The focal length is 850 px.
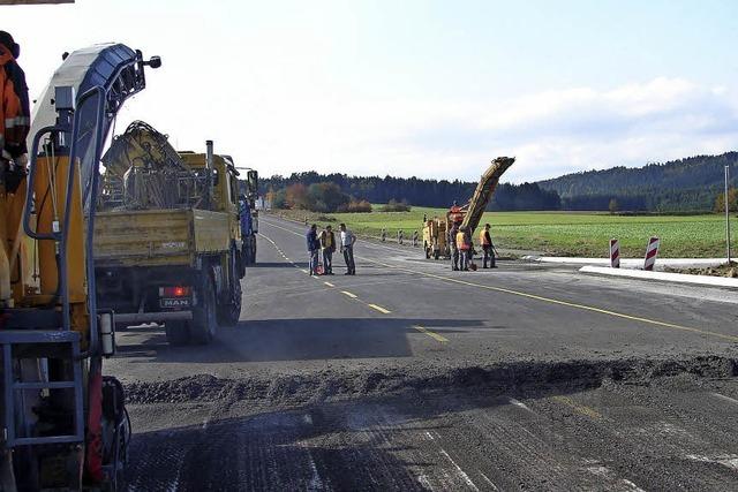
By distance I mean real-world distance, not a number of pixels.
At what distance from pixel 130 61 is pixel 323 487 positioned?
4.73 m

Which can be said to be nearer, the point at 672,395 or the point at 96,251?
the point at 672,395

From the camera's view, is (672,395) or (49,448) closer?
(49,448)

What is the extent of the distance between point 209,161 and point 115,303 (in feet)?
11.6

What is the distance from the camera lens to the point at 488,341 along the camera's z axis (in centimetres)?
1233

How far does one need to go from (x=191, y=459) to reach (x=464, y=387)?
11.2 ft

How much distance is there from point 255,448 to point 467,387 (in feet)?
9.60

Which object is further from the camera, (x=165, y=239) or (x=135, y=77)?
(x=165, y=239)

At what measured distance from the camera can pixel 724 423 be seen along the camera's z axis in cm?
707

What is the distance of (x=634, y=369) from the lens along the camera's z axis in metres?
9.49

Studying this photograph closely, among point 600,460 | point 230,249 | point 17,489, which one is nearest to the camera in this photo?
point 17,489

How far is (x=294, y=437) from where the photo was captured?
7.04 m

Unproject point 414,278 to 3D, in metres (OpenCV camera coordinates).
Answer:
(1.53, 1.09, 28.50)

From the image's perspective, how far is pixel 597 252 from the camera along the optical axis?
44625 millimetres

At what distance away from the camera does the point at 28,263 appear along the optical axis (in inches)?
179

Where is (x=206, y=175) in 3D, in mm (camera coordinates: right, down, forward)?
(-2820, -1224, 14750)

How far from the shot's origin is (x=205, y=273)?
13.0 meters

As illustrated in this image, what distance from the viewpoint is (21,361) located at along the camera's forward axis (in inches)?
168

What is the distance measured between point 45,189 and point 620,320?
11.9 m

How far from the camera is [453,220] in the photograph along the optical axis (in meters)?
42.3

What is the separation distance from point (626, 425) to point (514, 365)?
2824 millimetres

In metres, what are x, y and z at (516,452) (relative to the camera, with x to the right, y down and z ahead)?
(1.10, 1.54, 6.33)

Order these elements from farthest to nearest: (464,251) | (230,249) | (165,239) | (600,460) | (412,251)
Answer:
(412,251) > (464,251) > (230,249) > (165,239) > (600,460)
